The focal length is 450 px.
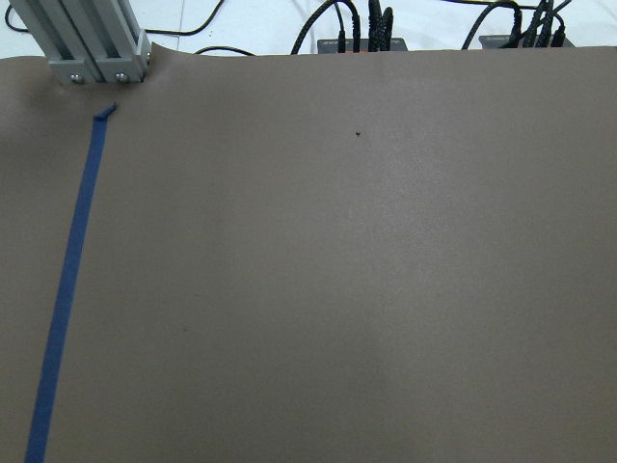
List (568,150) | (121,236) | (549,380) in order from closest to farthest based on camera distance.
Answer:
(549,380), (121,236), (568,150)

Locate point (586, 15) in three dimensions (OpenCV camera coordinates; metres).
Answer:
(0.323, -0.250, 0.517)

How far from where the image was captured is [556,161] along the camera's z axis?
30.9 centimetres

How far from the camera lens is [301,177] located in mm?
304

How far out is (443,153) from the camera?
31.2 cm

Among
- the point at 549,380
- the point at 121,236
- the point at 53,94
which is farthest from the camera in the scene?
the point at 53,94

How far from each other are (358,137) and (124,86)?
180 millimetres

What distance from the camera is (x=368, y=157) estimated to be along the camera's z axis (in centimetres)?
31.1

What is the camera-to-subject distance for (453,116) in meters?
0.326

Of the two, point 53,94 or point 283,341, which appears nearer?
point 283,341

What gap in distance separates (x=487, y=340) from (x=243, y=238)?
0.519ft

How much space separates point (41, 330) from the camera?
260mm

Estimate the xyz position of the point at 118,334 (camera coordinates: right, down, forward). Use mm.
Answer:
(-111, 60, 259)

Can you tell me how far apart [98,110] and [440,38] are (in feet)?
1.212

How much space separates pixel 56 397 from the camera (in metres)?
0.244

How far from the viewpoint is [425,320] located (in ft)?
0.858

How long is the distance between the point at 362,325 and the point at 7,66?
0.334 meters

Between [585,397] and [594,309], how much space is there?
53 mm

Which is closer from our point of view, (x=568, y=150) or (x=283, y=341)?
(x=283, y=341)

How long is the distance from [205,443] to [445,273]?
16.7cm

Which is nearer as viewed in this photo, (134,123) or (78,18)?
(78,18)

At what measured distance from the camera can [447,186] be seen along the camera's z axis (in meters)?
0.301

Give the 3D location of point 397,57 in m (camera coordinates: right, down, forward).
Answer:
(0.069, -0.136, 0.351)
